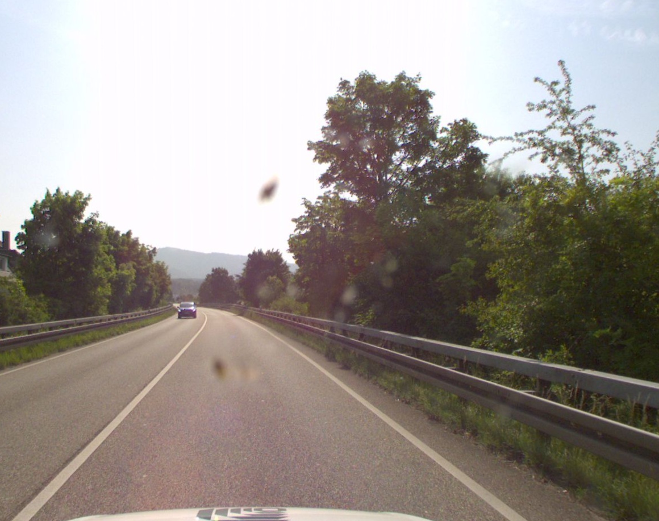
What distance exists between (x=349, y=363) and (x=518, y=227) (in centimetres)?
628

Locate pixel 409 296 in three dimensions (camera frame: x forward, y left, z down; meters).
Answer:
(14.38, -1.85, 0.94)

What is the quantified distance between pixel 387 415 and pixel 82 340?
15.5 m

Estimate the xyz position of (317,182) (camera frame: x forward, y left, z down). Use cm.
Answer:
(2365, 75, -319)

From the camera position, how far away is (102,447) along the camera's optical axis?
5766mm

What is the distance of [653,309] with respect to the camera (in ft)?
27.1

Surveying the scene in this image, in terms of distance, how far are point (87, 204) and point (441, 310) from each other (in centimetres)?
2171

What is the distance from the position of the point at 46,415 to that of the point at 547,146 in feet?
27.8

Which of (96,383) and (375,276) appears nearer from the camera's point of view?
(96,383)

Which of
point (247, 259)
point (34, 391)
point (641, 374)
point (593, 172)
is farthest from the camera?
point (247, 259)

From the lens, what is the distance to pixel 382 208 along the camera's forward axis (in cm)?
1929

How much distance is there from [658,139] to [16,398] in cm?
1016

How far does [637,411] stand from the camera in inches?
177

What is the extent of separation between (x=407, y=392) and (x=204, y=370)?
571 cm

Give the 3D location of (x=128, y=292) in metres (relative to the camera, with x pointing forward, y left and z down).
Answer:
(40.08, 15.54, 2.41)

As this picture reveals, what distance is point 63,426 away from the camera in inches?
271

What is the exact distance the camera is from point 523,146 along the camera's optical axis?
29.4 feet

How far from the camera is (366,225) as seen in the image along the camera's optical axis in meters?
20.6

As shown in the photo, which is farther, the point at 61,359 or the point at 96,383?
the point at 61,359

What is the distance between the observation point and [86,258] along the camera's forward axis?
2647cm

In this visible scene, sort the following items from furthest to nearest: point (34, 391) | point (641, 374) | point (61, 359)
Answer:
point (61, 359) → point (34, 391) → point (641, 374)

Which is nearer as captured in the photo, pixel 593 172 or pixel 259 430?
pixel 259 430

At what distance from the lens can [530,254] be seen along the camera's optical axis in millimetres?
8373
